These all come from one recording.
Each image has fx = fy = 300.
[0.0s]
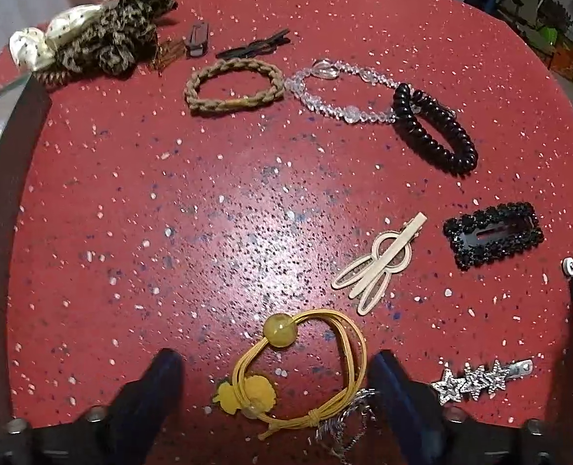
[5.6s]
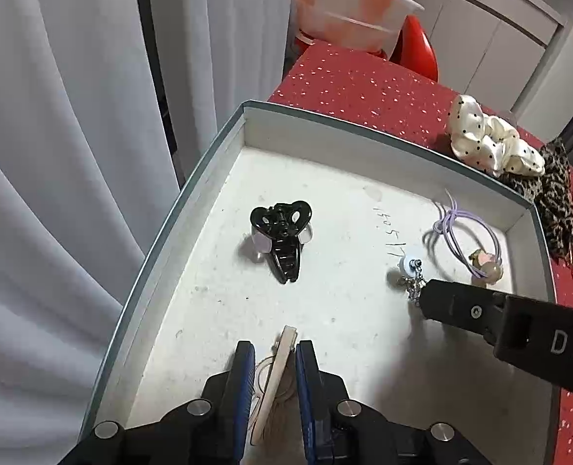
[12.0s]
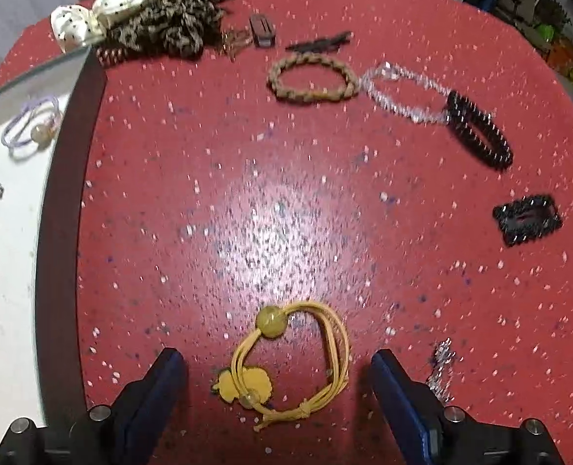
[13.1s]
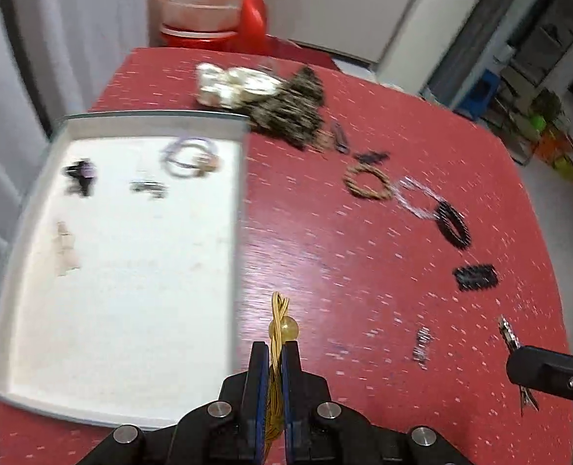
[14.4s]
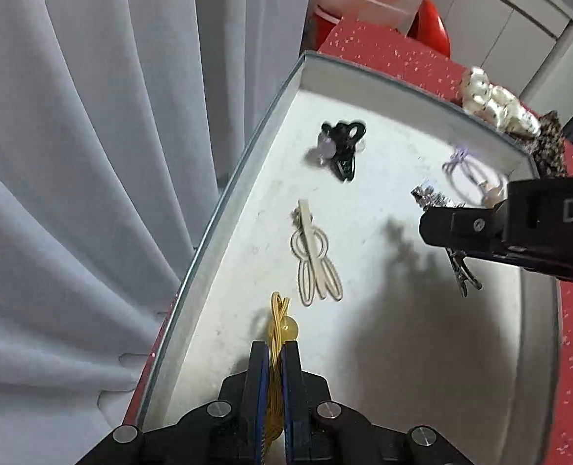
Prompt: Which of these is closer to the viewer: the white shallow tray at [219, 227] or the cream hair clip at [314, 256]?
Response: It's the white shallow tray.

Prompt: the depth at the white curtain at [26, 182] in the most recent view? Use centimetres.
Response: 18.2 cm, roughly.

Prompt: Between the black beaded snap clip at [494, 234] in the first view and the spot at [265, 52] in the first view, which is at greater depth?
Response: The spot at [265, 52] in the first view is farther.

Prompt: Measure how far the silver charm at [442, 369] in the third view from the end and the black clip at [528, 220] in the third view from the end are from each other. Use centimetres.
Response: It comes to 12.2 cm.

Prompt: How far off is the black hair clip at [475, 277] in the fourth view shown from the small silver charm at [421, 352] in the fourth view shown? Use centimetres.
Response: That's roughly 13.0 cm.

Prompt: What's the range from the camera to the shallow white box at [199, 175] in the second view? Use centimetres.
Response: The shallow white box at [199, 175] in the second view sits about 14.0 cm away.

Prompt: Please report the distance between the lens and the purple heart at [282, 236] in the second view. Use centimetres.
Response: It's 13.5 cm away.

